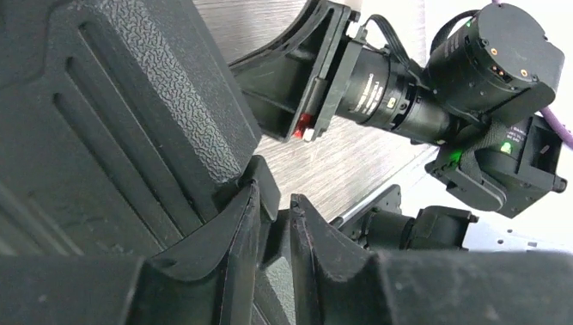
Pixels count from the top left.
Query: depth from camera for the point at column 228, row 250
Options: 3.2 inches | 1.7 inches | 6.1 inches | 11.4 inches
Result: 3.2 inches
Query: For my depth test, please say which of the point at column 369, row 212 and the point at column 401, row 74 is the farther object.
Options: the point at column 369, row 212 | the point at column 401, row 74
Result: the point at column 369, row 212
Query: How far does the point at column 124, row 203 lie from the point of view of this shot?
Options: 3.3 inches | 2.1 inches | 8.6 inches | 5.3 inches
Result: 5.3 inches
